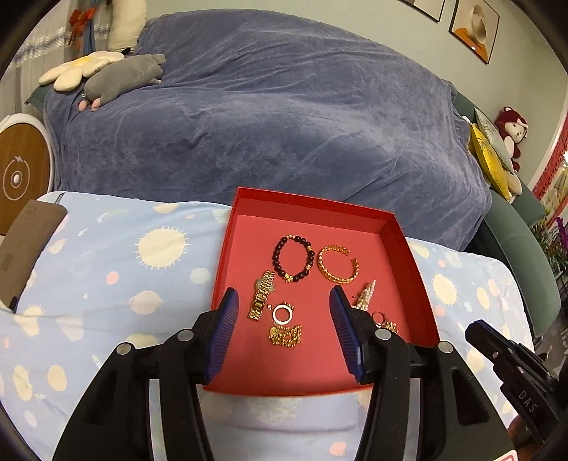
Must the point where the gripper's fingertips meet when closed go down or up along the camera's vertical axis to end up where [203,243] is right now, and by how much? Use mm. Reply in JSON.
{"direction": "up", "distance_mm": 28}

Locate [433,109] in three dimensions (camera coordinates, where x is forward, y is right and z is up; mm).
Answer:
(922, 884, 773)

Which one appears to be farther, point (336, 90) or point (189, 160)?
point (336, 90)

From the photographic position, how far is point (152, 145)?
0.606 metres

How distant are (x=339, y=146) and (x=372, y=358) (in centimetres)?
69.8

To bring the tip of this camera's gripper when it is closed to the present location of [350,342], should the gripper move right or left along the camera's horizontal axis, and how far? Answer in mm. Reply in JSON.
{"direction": "right", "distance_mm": 27}

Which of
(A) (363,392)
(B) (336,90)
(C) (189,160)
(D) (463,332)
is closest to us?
(A) (363,392)

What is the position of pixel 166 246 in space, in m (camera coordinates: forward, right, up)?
(0.250, -0.150, -0.010)

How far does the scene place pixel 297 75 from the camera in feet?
2.631

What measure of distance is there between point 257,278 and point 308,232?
0.108 meters

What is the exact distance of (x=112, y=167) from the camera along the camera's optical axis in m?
0.621

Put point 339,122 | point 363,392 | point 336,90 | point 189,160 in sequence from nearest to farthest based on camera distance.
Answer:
point 363,392 < point 189,160 < point 339,122 < point 336,90

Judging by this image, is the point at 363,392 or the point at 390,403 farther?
the point at 363,392

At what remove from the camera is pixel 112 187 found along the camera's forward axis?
66.7 centimetres

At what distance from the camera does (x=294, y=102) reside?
756 millimetres

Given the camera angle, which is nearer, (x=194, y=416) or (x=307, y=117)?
(x=194, y=416)

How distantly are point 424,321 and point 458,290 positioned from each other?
0.591ft

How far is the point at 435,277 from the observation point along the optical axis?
1.046 ft

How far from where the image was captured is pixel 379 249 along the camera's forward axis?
32.7 centimetres

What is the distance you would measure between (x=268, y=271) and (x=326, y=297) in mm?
76

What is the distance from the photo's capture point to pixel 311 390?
0.179 meters

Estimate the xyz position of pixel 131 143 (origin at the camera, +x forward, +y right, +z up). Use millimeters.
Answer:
(584, -544, 337)

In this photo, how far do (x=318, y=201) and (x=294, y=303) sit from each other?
0.469ft

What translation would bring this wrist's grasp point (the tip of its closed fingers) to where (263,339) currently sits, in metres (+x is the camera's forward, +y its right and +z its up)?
(0.077, -0.022, -0.069)

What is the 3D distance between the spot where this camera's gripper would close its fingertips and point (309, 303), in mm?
127

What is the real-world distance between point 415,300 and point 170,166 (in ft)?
2.557

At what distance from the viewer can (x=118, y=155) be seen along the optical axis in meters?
0.599
